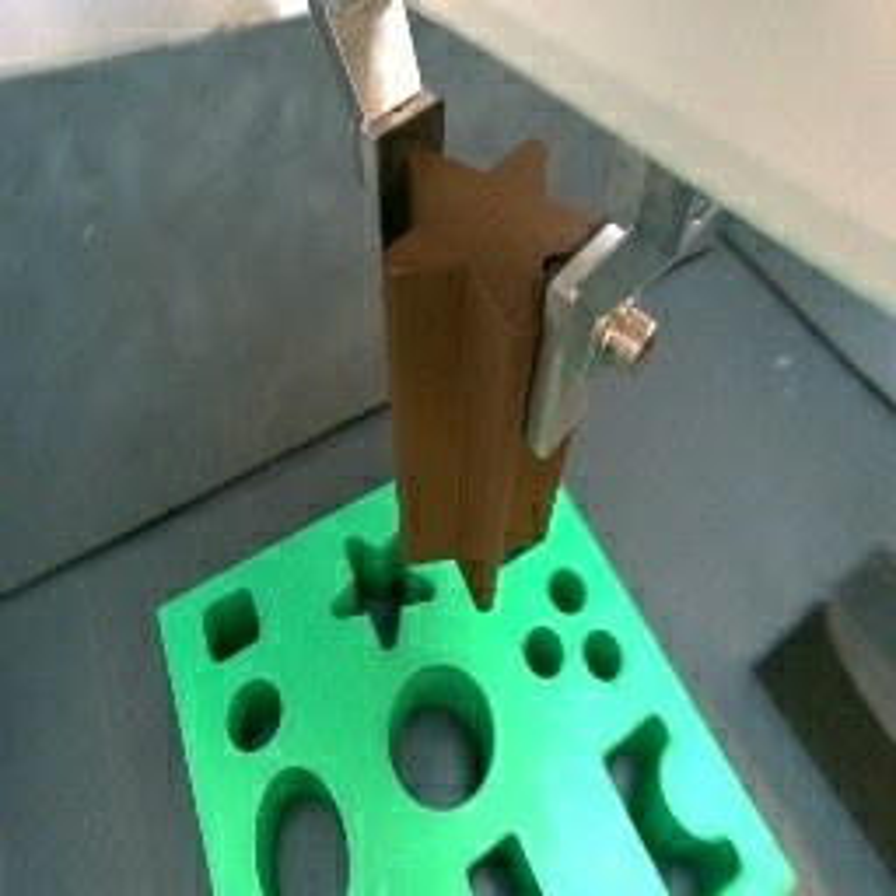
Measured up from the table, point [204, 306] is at 2.9 inches.
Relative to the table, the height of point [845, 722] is 1.4 inches.
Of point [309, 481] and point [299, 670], point [309, 481] is lower.
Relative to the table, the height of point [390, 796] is 1.9 inches.
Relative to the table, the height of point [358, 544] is 1.8 inches.
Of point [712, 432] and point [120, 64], point [712, 432] is lower.
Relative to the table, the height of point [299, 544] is 1.9 inches.
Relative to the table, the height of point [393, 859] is 1.9 inches.
